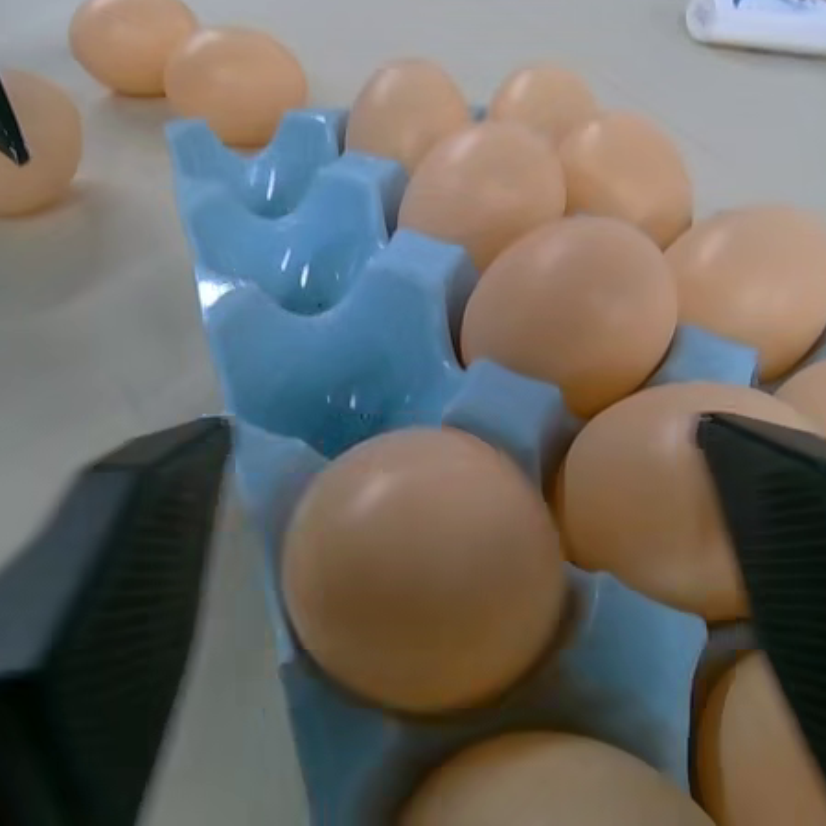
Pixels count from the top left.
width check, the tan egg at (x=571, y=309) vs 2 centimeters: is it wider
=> yes
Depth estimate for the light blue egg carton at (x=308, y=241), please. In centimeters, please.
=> 19.7 centimeters
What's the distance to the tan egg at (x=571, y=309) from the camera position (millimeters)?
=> 146 millimeters
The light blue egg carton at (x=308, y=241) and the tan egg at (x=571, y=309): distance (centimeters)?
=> 8.3 centimeters
